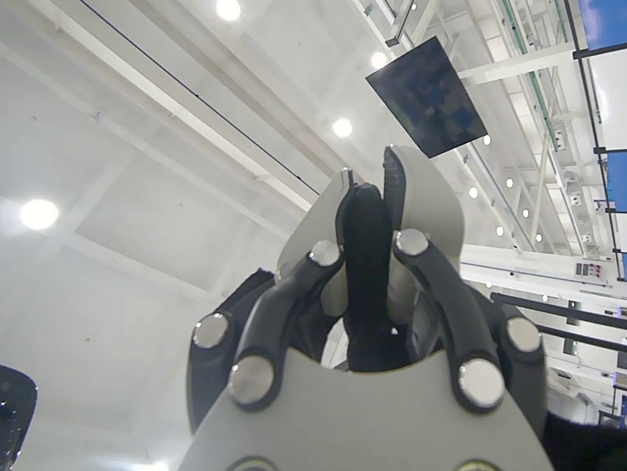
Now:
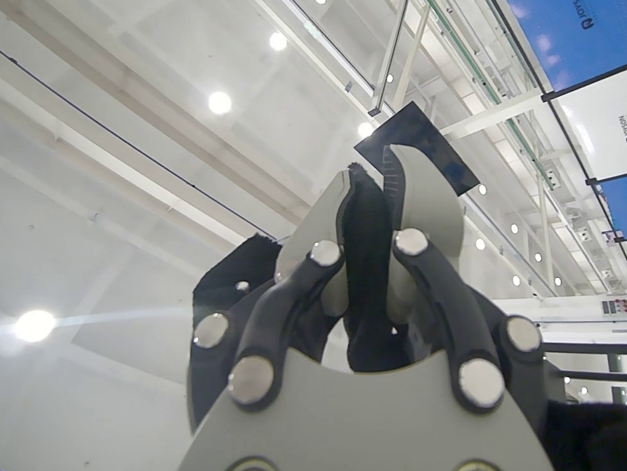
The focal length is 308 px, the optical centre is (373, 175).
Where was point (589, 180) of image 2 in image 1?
[597, 148]
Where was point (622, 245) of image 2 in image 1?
[611, 215]
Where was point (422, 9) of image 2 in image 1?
out of view
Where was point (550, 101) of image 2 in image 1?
[581, 59]
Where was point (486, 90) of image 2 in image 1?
[513, 35]
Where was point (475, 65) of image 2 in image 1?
[508, 6]
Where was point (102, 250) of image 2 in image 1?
[105, 148]
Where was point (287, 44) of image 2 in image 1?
out of view
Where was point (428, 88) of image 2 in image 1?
[452, 23]
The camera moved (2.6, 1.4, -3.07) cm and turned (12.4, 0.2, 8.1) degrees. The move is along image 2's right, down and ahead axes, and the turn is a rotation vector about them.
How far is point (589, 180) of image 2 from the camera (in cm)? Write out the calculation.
Match in image 1: (597, 148)
Lens distortion: too large to triangulate
Depth by eye ≈ 365.6 cm
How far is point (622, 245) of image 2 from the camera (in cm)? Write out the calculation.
Match in image 1: (611, 215)
Lens distortion: too large to triangulate
Depth by eye ≈ 399.5 cm
